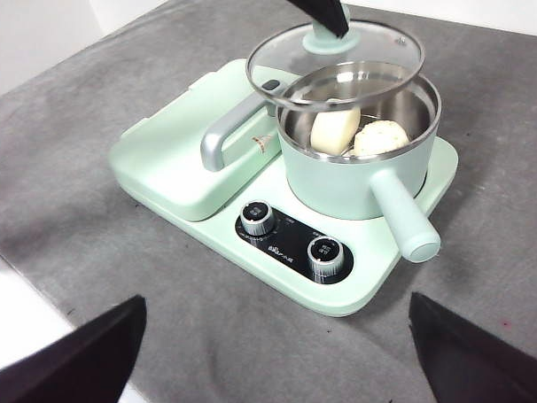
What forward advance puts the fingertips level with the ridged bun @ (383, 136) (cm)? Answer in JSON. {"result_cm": 28.1}
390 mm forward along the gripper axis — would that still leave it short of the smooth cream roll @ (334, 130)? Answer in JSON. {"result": false}
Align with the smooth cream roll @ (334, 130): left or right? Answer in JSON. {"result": "right"}
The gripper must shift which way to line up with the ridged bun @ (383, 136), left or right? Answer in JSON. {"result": "right"}
